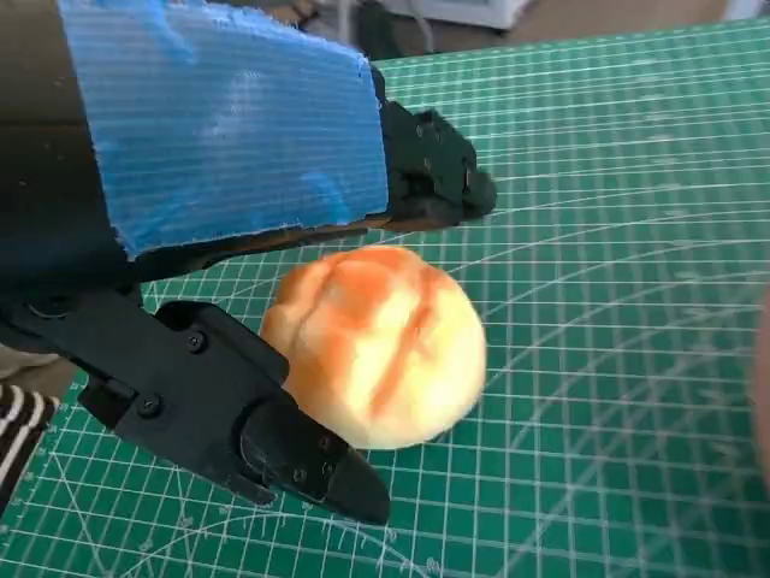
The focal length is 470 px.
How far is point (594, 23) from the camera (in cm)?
127.0
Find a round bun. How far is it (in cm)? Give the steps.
Position in the image: (374, 347)
Endpoints: (335, 252), (424, 442)
Size in pixels = sqrt((424 - 335)^2 + (442 - 252)^2) = 210 px
Real size ≈ 6.9 cm
Depth = focal length * real size / size in pixels = 470 * 6.9 / 210 = 15.4 cm
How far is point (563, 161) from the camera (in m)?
0.223
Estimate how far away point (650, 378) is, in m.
0.162
